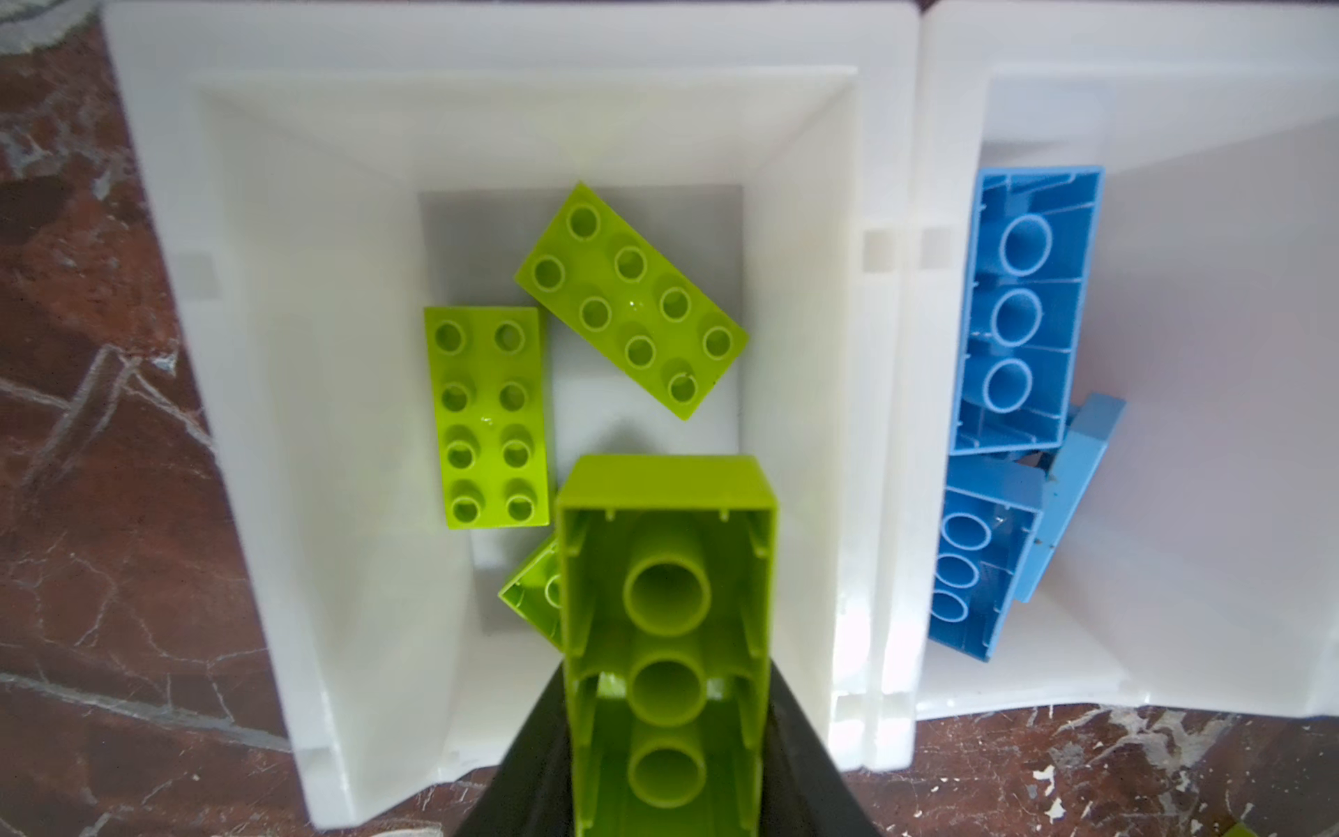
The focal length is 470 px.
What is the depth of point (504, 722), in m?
0.141
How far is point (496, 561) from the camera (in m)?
0.170
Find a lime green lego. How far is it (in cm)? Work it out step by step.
Position in the image: (607, 283)
Edges: (547, 229), (718, 380)
Size in the image = sqrt((718 - 547)^2 + (380 - 229)^2) = 228 px
Physical size ≈ 6.3 cm
Distance = focal length * physical size / size in the image = 470 * 6.3 / 228 = 13.0 cm
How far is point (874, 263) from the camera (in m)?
0.081
